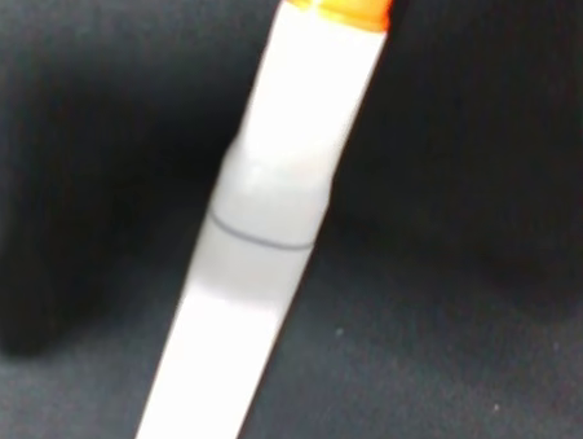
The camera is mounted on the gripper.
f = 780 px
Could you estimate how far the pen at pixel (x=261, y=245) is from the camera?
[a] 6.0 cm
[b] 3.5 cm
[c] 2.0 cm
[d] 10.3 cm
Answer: [d] 10.3 cm
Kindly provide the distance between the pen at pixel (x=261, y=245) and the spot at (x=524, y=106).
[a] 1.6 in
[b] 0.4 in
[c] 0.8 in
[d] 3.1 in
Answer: [a] 1.6 in
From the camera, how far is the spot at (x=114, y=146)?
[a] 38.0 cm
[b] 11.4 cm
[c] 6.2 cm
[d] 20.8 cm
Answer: [b] 11.4 cm
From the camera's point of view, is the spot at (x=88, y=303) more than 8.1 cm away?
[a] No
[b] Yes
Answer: [b] Yes
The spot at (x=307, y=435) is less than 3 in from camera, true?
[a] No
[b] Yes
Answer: [a] No
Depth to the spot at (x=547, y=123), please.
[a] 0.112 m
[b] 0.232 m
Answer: [a] 0.112 m
